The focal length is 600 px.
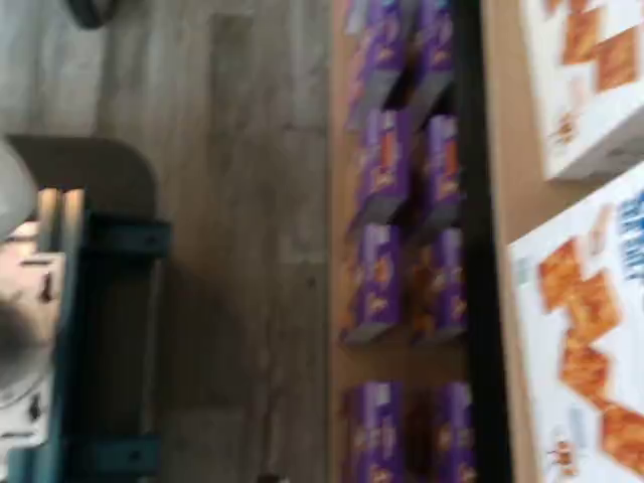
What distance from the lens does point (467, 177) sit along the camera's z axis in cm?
43.0

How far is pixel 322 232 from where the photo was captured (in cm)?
113.1

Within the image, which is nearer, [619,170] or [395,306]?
[619,170]

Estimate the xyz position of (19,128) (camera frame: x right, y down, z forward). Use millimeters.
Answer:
(-558, -223, 1097)

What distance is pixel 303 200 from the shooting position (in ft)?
3.754

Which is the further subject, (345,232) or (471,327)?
(345,232)

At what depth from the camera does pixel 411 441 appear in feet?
3.142

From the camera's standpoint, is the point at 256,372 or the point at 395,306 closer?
the point at 395,306

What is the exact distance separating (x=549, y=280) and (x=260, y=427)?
777mm

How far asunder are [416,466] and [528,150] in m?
0.662

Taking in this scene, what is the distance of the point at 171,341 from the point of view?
3.376ft

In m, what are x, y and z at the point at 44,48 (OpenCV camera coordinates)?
(-0.538, -0.383, 1.150)

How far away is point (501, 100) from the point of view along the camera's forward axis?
1.312 ft

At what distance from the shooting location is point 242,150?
45.44 inches

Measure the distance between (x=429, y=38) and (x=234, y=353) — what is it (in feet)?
2.004

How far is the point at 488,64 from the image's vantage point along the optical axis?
408 millimetres

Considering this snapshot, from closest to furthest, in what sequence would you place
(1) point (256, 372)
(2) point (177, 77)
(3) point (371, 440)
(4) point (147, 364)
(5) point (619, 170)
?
(5) point (619, 170) → (4) point (147, 364) → (3) point (371, 440) → (1) point (256, 372) → (2) point (177, 77)

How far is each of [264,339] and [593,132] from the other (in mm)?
792

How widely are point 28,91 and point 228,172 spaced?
39.1 centimetres

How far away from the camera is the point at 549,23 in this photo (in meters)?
0.384

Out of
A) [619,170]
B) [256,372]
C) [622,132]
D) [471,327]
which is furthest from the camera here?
[256,372]

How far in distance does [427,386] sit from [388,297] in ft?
0.817

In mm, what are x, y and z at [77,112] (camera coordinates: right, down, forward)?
(-464, -257, 1122)
